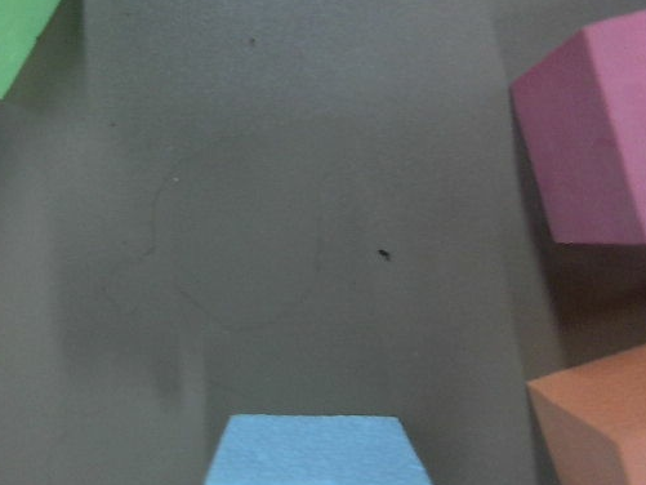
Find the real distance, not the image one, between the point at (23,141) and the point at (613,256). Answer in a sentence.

The distance is about 8.5 in.

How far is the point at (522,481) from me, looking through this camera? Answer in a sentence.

It's about 8.6 in away.

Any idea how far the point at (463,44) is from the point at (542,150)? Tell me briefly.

Just about 1.9 in.

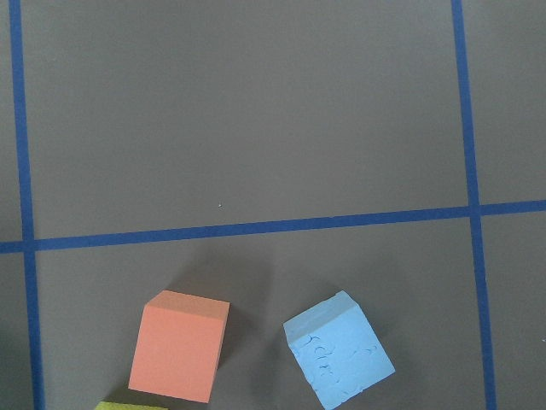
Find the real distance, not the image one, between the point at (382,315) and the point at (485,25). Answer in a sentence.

The distance is about 11.2 in.

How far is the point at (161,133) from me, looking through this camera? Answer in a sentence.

It's about 13.9 in away.

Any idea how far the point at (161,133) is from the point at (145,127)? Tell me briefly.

Just about 0.6 in.

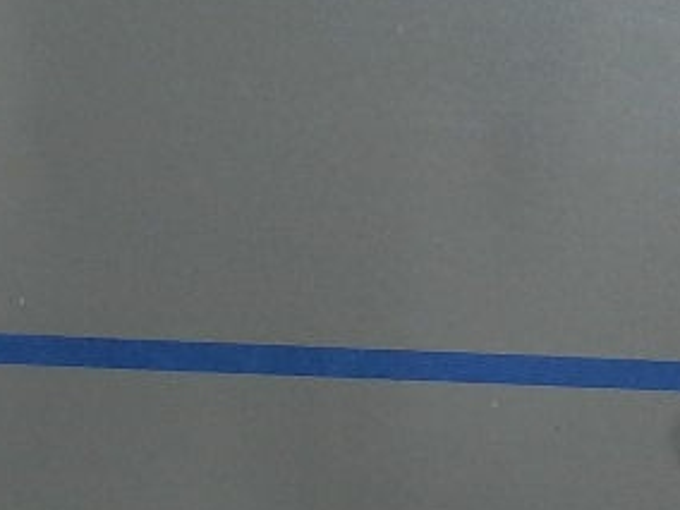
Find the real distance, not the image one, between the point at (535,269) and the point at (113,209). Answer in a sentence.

The distance is about 5.5 in.

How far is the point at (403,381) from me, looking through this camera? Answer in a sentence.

It's about 14.4 in away.

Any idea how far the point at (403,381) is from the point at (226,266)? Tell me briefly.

Just about 2.8 in.

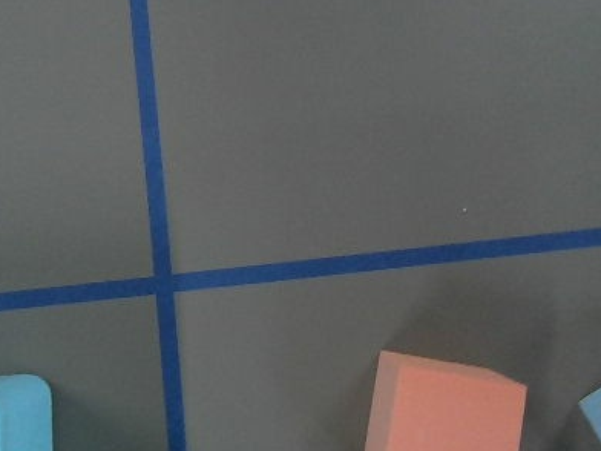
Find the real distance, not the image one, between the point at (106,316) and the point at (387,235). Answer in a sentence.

The distance is about 6.3 in.

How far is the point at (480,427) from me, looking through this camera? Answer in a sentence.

It's about 13.1 in away.

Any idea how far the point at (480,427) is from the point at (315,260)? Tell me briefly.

Just about 4.8 in.

